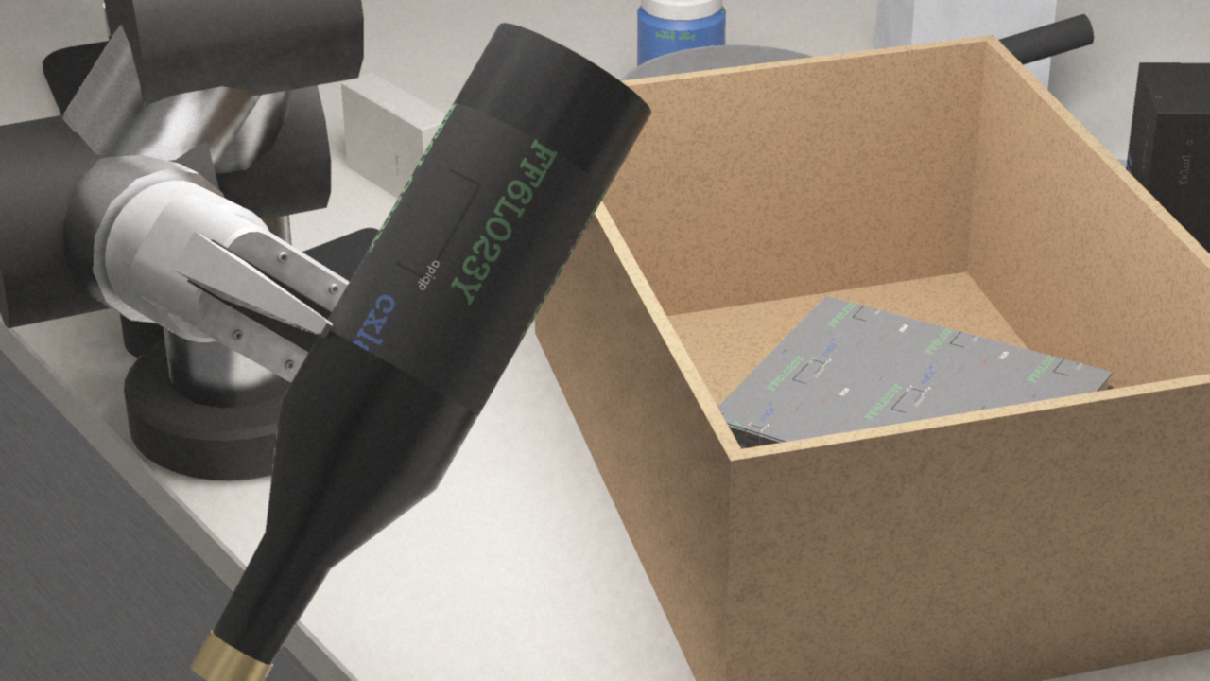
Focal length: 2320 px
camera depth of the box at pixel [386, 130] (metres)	1.61
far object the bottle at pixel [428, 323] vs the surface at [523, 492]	surface at [523, 492]
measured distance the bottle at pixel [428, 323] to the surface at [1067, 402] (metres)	0.33
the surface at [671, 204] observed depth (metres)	1.45
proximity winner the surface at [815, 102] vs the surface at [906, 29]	surface at [815, 102]
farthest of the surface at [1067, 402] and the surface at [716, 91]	surface at [716, 91]
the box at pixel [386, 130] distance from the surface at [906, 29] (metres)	0.39
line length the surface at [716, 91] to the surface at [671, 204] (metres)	0.08
